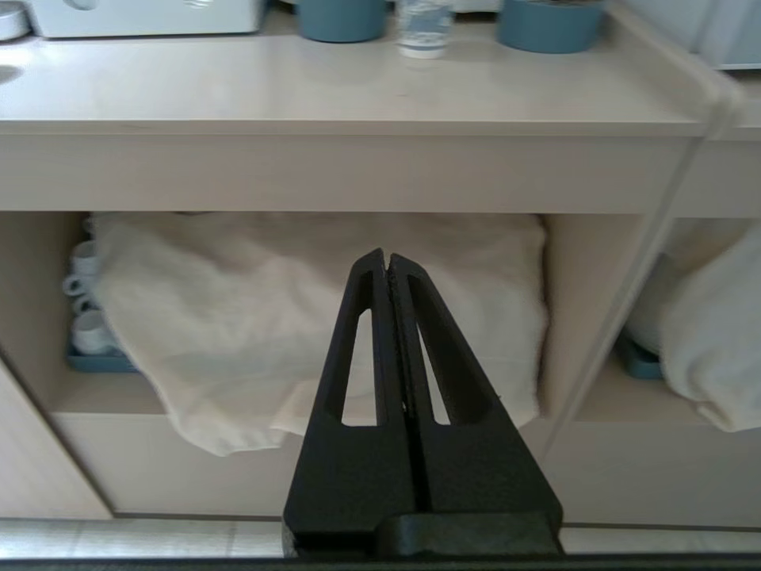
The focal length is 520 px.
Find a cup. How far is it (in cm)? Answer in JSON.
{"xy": [417, 42], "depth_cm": 57.8}
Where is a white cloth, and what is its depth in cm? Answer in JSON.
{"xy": [219, 286], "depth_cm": 78.2}
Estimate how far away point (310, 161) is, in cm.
49.9
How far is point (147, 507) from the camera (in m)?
1.029
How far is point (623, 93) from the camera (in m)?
0.511
